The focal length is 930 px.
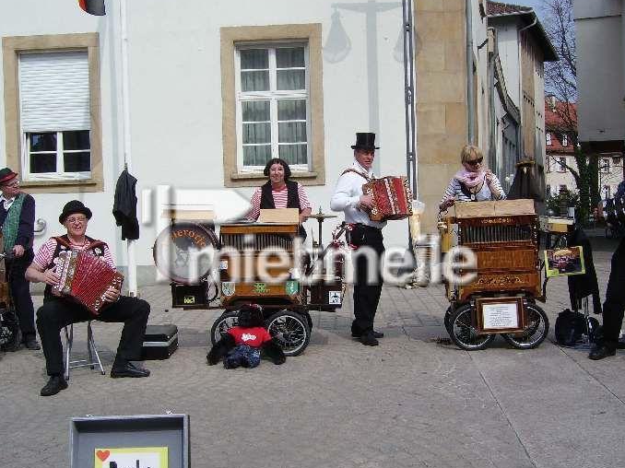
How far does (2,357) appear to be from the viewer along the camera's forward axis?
8.79 metres

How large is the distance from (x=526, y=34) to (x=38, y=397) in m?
37.0

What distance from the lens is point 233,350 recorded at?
26.1 ft

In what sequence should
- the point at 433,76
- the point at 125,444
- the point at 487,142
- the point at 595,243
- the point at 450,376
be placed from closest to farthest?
the point at 125,444 < the point at 450,376 < the point at 433,76 < the point at 487,142 < the point at 595,243

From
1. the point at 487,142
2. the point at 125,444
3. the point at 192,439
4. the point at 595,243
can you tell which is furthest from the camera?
the point at 595,243

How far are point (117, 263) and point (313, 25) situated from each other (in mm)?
4753

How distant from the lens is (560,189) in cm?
5296

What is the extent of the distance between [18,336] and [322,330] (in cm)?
309

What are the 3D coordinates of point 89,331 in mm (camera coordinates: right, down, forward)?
(-1943, 849, 8117)

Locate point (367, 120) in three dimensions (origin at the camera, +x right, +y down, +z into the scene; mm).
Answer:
(820, -1702, 13925)

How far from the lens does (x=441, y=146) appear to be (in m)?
14.0

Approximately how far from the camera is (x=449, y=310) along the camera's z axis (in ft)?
28.4

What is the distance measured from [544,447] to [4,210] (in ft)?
19.3

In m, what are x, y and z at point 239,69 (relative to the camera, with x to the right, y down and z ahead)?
(-1.13, -2.55, 14.40)

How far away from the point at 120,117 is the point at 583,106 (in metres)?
23.7

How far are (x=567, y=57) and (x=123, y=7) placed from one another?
133 ft

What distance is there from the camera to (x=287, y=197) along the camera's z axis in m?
9.09

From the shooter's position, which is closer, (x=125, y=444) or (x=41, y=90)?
(x=125, y=444)

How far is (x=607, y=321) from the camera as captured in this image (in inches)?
310

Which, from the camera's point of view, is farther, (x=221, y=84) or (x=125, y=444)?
(x=221, y=84)

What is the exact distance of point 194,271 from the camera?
8316mm

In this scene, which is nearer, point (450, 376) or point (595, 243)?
point (450, 376)

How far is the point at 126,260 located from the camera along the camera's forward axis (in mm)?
14457
